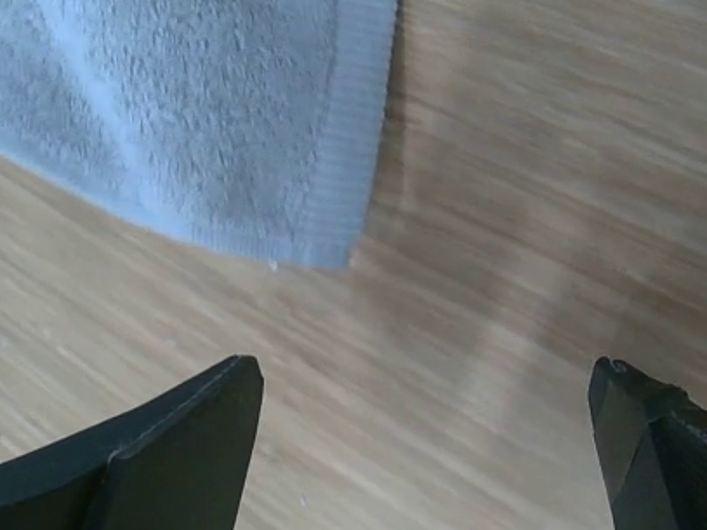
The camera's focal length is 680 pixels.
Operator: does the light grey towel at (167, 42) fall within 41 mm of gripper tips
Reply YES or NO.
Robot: NO.
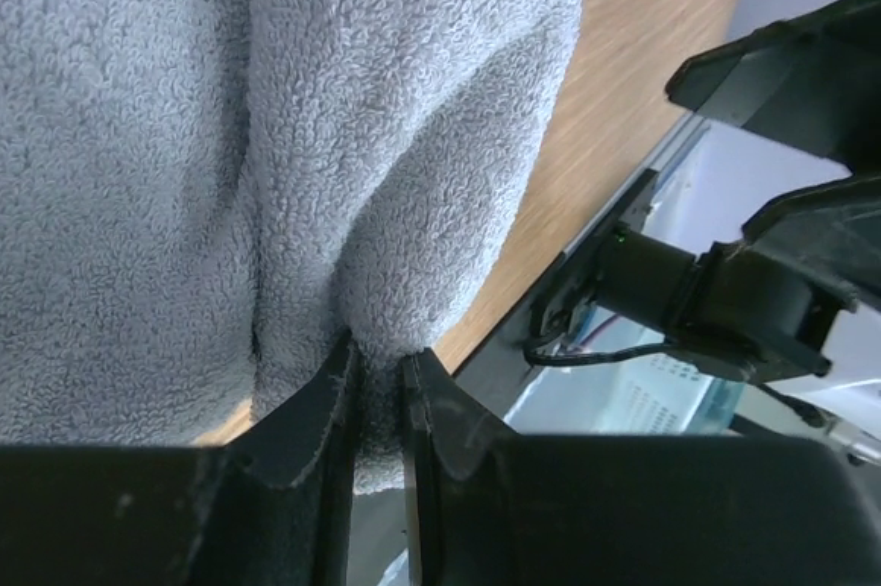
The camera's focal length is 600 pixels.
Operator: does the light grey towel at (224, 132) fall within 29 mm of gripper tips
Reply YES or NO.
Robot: NO.
